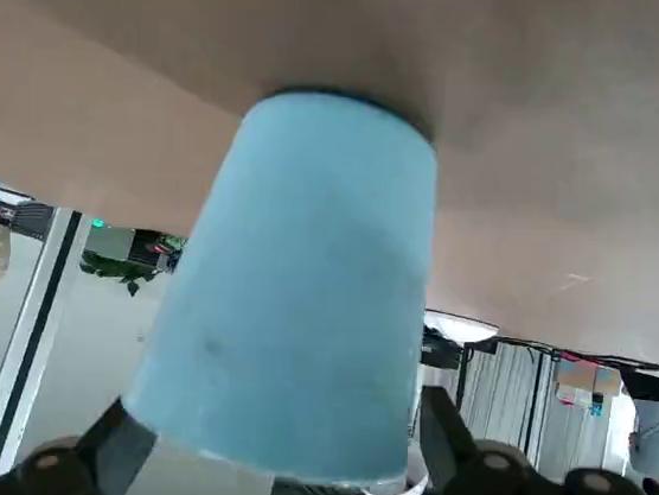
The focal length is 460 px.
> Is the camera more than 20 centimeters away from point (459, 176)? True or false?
False.
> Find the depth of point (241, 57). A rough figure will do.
10 centimeters.
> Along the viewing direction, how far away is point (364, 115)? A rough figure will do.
11 centimeters.
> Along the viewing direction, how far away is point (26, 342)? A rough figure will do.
49 centimeters.
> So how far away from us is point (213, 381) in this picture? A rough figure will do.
9 centimeters.
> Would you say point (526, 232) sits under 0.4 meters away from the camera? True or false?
True.
